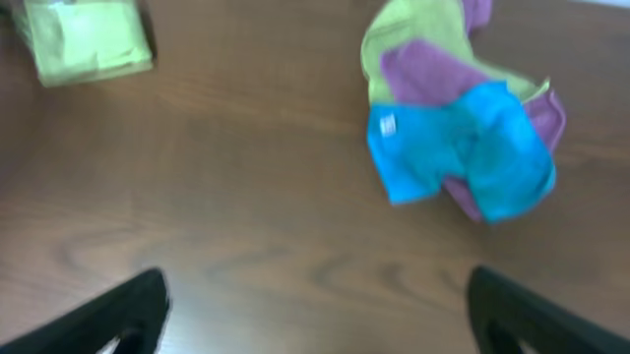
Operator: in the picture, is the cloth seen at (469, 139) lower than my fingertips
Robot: Nope.
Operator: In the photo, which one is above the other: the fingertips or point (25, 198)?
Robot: Point (25, 198).
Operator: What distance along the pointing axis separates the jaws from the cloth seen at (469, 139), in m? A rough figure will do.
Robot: 0.37
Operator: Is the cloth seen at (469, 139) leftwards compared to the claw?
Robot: Nope.
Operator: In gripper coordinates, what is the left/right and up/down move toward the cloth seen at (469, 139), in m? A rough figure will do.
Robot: right: 0.23 and down: 0.07
